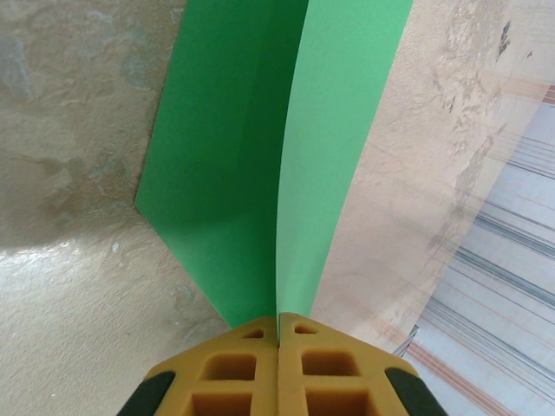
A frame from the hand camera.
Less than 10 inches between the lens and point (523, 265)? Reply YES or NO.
NO

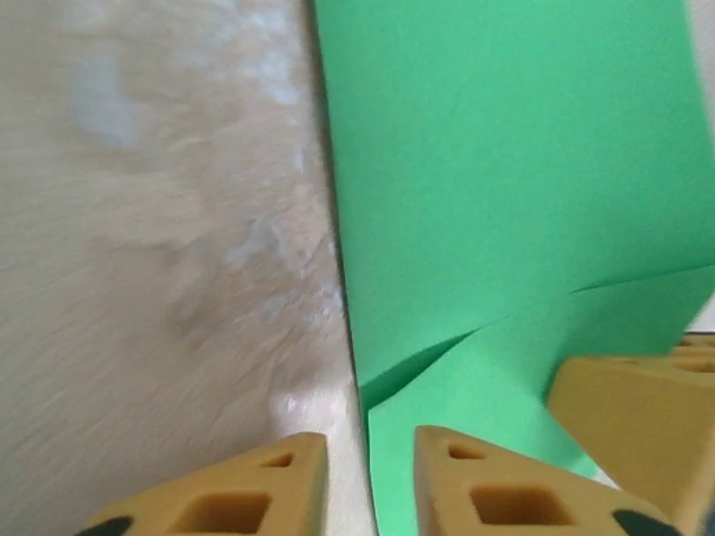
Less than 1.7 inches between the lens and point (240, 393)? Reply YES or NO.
NO

